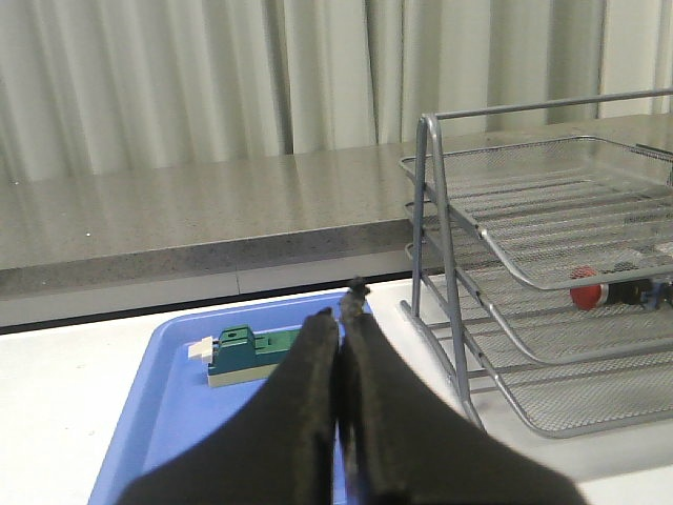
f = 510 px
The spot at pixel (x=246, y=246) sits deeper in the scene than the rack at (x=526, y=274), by 13.6 inches.
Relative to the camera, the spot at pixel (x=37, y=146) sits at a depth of 47.0 inches.
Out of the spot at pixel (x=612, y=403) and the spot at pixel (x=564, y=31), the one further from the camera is the spot at pixel (x=564, y=31).
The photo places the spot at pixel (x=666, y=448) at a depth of 16.2 inches.
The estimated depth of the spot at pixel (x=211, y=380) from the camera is 21.5 inches.
